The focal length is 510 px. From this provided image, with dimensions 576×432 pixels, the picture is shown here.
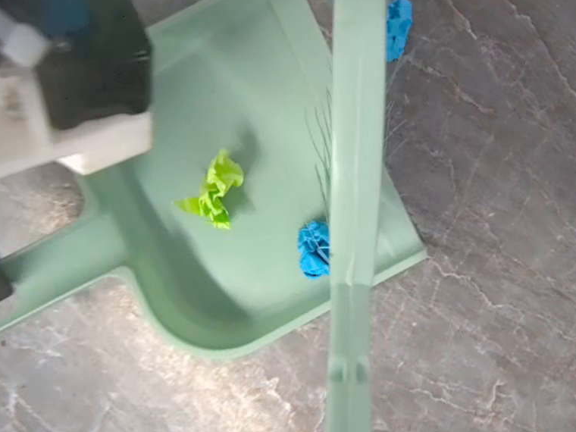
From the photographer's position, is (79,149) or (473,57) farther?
(473,57)

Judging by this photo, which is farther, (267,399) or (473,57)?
(267,399)

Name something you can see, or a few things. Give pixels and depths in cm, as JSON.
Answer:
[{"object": "mint brush", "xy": [357, 107], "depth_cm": 9.1}, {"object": "mint-green dustpan", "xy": [234, 122], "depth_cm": 25.6}]

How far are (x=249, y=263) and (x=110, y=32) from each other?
0.131m

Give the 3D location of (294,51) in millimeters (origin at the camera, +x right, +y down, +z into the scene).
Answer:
(5, -74, 250)

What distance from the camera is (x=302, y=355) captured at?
0.844 ft

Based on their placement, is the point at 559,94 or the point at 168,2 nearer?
the point at 559,94

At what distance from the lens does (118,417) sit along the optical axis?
0.275 m

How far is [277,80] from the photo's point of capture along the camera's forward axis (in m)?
0.252

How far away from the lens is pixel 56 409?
28.0cm

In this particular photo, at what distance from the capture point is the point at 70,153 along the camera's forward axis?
0.161 metres

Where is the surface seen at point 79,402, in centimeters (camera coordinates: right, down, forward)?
(-10.7, 9.2, 27.8)

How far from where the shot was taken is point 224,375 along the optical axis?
264 millimetres

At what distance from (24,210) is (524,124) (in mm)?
252

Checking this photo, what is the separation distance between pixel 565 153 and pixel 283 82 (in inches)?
5.48

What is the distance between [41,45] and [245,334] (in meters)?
0.157

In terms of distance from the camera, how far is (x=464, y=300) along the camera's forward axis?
0.243m

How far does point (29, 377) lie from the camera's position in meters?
0.281
